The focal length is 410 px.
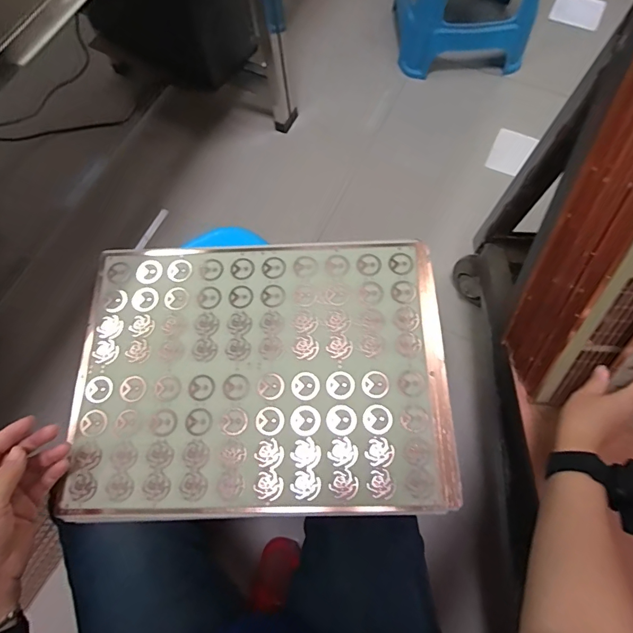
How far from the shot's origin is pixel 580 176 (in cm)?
47.1

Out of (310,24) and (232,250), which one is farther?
(310,24)

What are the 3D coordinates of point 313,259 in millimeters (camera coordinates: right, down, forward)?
(-4, -71, 511)

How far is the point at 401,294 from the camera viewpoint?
1.634 ft

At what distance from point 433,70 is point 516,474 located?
1.138 metres

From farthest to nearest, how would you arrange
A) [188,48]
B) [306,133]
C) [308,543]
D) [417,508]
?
[306,133], [188,48], [308,543], [417,508]

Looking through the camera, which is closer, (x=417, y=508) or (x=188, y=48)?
(x=417, y=508)

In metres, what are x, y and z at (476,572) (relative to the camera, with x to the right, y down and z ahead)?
(0.307, 0.493, 0.797)

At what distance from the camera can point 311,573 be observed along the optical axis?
1.623 feet

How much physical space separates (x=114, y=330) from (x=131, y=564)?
259mm

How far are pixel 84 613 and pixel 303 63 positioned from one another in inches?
53.58

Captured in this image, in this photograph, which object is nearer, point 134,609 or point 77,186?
point 134,609

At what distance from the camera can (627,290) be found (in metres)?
0.466

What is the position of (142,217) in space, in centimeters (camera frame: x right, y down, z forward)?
(-48.8, -27.9, 116.6)

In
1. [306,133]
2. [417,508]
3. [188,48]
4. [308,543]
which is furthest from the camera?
[306,133]

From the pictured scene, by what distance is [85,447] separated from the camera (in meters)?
0.452

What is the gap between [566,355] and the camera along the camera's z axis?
1.776ft

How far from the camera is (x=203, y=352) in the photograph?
0.484 metres

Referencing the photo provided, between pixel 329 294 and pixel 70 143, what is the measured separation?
47.58 inches

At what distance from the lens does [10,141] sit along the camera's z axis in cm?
115.2

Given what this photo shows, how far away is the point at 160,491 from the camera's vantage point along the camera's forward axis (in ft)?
1.426

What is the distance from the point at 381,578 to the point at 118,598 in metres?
0.284

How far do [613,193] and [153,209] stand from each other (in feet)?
3.563
